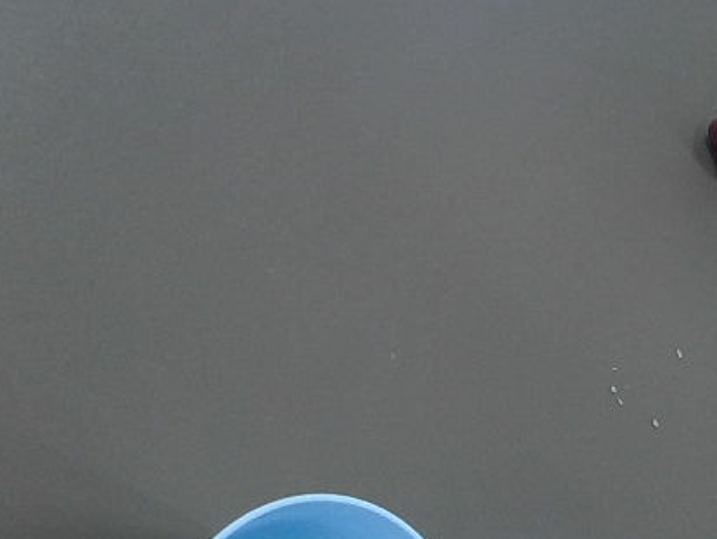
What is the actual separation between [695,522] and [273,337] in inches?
7.77

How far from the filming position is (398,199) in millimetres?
329

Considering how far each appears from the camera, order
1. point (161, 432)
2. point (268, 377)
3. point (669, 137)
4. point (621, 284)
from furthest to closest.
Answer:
point (669, 137)
point (621, 284)
point (268, 377)
point (161, 432)

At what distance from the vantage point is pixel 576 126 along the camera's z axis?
384 mm

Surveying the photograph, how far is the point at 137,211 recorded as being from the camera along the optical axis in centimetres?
28.2

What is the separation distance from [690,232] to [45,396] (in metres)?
0.300

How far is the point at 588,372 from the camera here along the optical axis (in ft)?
1.111

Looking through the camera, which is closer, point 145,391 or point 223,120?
point 145,391

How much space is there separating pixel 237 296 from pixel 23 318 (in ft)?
0.234

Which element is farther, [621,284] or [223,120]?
[621,284]

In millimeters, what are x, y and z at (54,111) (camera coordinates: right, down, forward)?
(-106, -55, 282)

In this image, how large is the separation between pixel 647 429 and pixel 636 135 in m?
0.146

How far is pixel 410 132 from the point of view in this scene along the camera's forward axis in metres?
0.343

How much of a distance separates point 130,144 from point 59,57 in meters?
0.039

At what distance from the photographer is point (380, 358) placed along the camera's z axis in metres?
0.301

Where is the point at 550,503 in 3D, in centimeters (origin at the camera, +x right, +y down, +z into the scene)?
(7.5, 9.1, 30.9)

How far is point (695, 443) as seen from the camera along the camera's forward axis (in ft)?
1.147

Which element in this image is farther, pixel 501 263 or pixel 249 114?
pixel 501 263

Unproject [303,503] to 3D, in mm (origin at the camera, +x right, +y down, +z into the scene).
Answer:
(-14, 58, 195)

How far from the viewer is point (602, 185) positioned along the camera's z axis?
378 mm

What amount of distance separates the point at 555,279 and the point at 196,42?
0.580ft

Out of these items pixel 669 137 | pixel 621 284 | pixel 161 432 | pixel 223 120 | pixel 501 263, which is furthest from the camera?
pixel 669 137

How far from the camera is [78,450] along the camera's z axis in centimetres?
24.7
